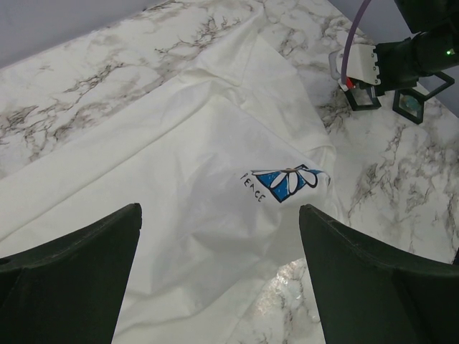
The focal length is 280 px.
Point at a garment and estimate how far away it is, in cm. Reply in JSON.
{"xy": [222, 152], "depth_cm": 43.6}
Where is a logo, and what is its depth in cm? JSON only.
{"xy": [282, 183], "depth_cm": 27.8}
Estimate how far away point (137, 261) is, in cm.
34.0
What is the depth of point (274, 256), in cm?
35.2
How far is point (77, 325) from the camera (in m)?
0.089
